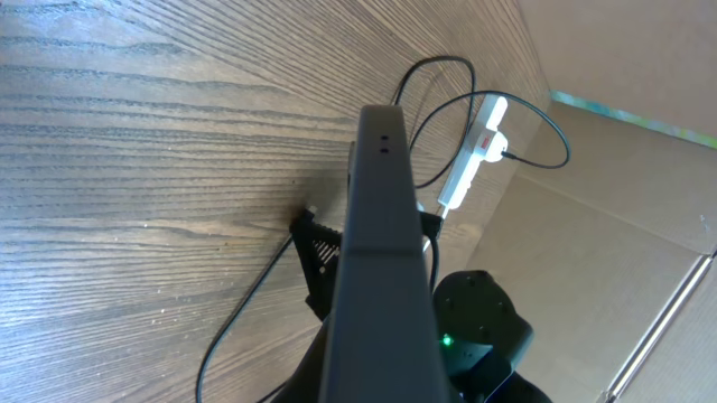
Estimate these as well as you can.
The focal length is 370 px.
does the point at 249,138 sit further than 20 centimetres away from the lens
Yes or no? yes
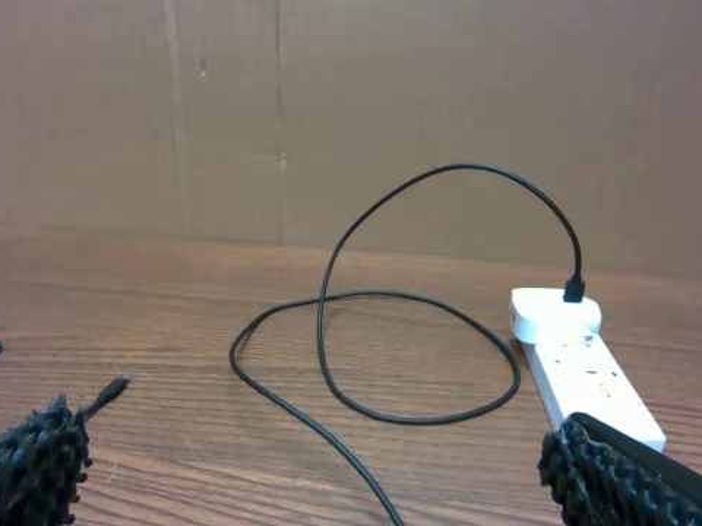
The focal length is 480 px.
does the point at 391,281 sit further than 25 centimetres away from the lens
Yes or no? yes
